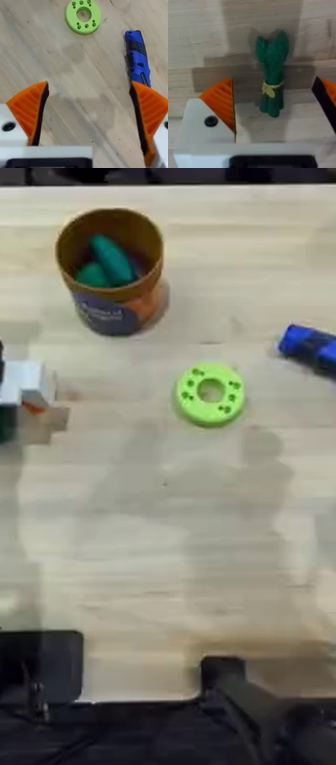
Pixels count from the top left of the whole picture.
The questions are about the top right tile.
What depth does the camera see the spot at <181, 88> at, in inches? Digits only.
6.0
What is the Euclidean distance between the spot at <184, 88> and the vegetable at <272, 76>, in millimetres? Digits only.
82
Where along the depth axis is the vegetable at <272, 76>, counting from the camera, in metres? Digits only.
0.146
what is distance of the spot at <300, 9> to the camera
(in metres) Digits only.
0.133
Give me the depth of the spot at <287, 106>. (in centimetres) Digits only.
17.9
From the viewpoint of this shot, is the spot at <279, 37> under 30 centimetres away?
yes
